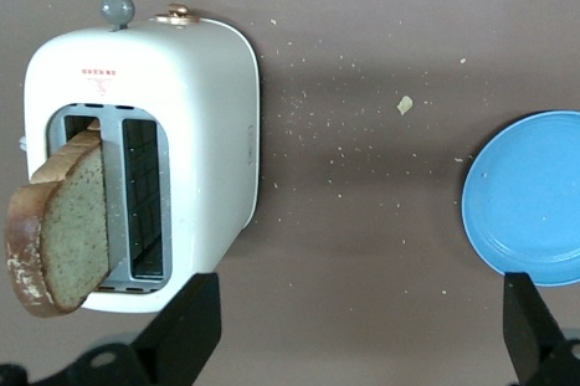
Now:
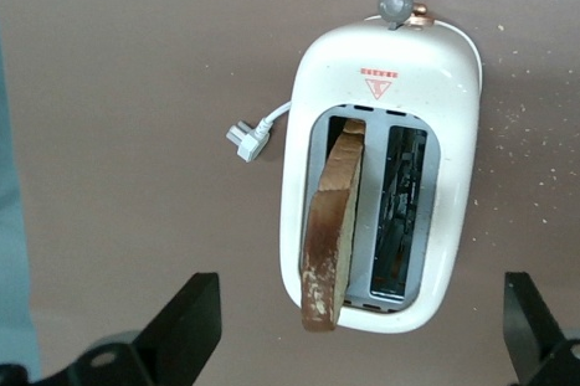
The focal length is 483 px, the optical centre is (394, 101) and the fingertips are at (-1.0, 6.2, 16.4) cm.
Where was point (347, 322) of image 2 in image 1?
[96, 305]
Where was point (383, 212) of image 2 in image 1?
[137, 200]
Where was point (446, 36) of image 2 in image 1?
[180, 34]
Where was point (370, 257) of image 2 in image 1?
[126, 243]
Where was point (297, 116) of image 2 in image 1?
[31, 118]
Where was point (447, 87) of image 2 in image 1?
[167, 80]
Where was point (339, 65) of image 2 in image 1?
[61, 67]
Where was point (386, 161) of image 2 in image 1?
[126, 153]
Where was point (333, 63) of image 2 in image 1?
[55, 66]
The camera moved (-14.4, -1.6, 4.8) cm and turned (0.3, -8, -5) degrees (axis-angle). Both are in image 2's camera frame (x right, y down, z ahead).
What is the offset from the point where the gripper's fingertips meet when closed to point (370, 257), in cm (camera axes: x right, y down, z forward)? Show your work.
Same point in image 1: (126, 243)
Lens distortion: small
Without the rotation = (126, 243) rotated by (-0.3, 8, 5) degrees = (198, 217)
Disparity in x = 198 - 370 = -172 px
Pixels from centre = 198 - 394 = -196 px
Depth = (focal length · move right - pixels from centre · move ahead) / disparity = (483 · (-14.4) - (-196) · 4.8) / (-172) = (-6955.2 - (-940.8)) / (-172) = -6014.4 / (-172) = 35.0 cm
Right of the camera = (x - centre x) · depth / focal length = (370 - 394) · 35.0 / 483 = -1.7 cm
Down from the camera = (y - centre y) · depth / focal length = (257 - 101) · 35.0 / 483 = 11.3 cm
Offset = (right, down, depth) - fingertips = (-1.7, 11.3, 35.0) - (-1.0, 6.2, 16.4) = (-0.7, 5.1, 18.6) cm
Between the fingers? no
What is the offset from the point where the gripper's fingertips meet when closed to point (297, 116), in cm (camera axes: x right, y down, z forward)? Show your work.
Same point in image 1: (31, 118)
Lens distortion: small
Without the rotation = (31, 118) rotated by (-0.3, 8, 5) degrees = (127, 93)
Disparity in x = 127 - 297 = -170 px
Pixels from centre = 127 - 394 = -267 px
Depth = (focal length · move right - pixels from centre · move ahead) / disparity = (483 · (-14.4) - (-267) · 4.8) / (-170) = (-6955.2 - (-1281.6)) / (-170) = -5673.6 / (-170) = 33.4 cm
Right of the camera = (x - centre x) · depth / focal length = (297 - 394) · 33.4 / 483 = -6.7 cm
Down from the camera = (y - centre y) · depth / focal length = (116 - 101) · 33.4 / 483 = 1.0 cm
Offset = (right, down, depth) - fingertips = (-6.7, 1.0, 33.4) - (-1.0, 6.2, 16.4) = (-5.7, -5.2, 17.0) cm
Between the fingers? no
